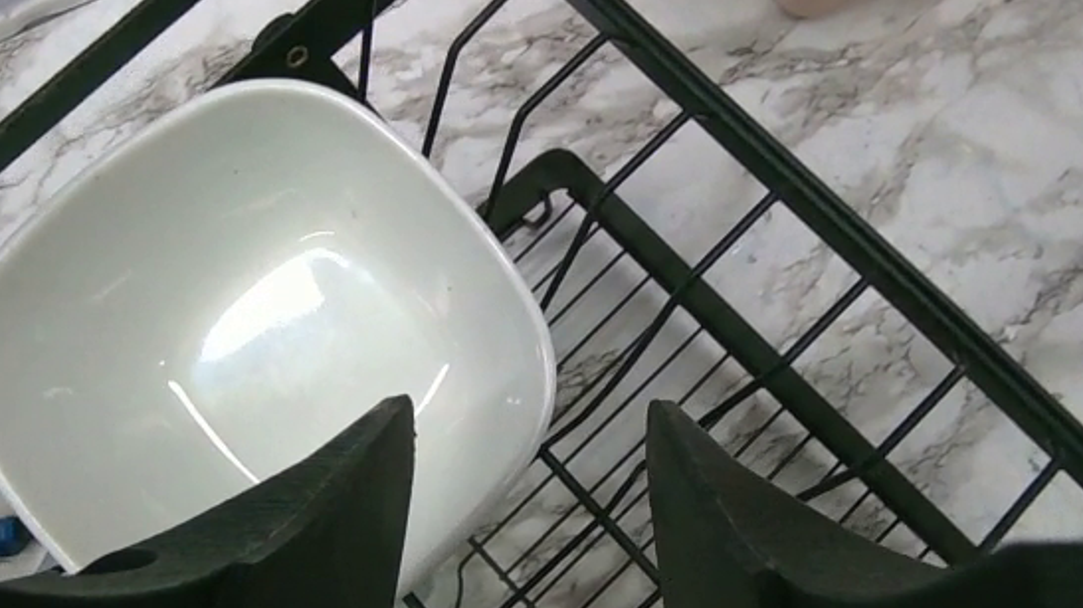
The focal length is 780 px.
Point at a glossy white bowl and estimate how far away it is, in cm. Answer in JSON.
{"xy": [262, 270], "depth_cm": 17.9}
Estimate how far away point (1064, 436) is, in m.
0.140
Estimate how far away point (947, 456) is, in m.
0.376
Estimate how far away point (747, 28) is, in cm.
42.4
